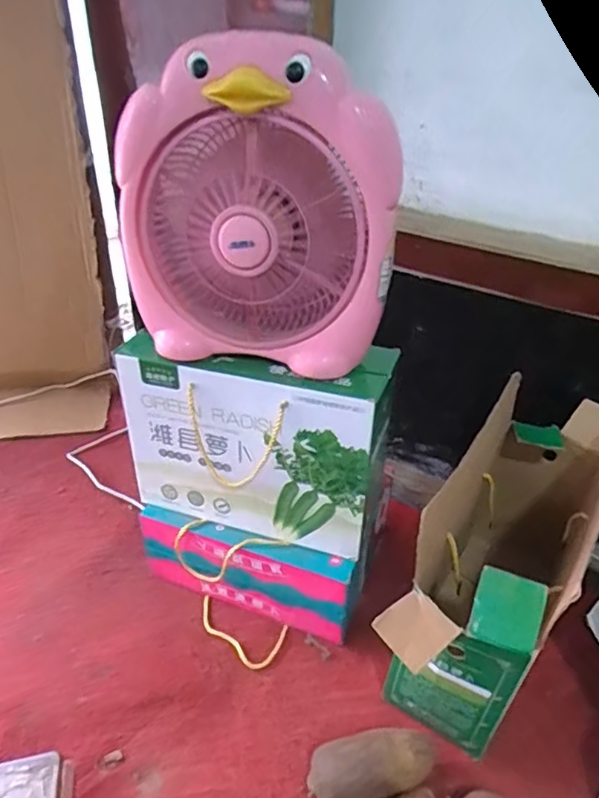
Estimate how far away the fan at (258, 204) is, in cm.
69.1
